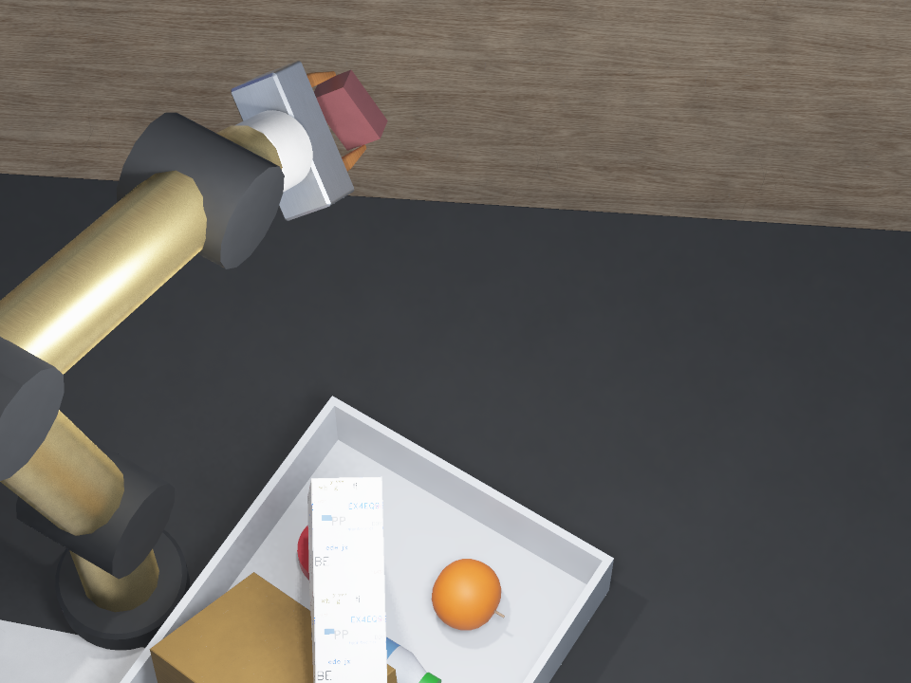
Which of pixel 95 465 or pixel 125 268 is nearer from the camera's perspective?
pixel 125 268

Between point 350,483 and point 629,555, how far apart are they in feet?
1.221

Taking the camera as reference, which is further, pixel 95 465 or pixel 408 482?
pixel 408 482

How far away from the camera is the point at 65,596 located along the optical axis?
207.0cm

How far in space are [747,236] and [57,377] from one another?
2.920ft

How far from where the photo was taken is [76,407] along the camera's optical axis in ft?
7.213

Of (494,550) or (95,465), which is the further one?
(494,550)

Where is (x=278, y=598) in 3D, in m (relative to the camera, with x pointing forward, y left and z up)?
(1.996, 0.153, -0.222)

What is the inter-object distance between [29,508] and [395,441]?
35.5 centimetres

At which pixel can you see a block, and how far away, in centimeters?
(350, 110), 201.4 centimeters

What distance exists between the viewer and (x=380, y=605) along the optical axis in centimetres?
184.6

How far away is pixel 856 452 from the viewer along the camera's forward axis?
2.176 metres

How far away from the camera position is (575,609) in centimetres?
202.1

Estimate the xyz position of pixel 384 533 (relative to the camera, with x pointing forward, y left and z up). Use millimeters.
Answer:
(2133, 65, -177)

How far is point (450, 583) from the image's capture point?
2.044 m

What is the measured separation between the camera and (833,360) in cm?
222.1

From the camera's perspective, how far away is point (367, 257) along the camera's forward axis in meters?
2.276

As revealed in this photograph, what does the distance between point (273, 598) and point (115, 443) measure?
27.7 cm
